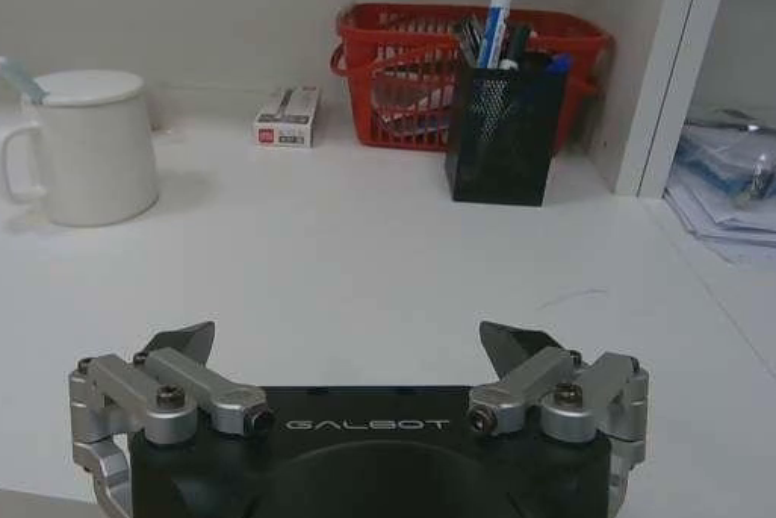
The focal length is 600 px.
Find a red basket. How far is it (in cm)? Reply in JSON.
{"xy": [395, 56], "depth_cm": 53.0}
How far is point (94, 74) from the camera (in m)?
0.45
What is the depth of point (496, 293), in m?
0.37
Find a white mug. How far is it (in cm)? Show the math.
Location: (93, 155)
Opposite edges: (65, 71), (82, 225)
Apparent span = √((82 − 65)² + (225 − 71)²) = 155 px
Real span ≈ 11.3 cm
Depth = focal length × real span ÷ apparent span = 600 × 11.3 ÷ 155 = 43.7 cm
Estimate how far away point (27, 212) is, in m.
0.45
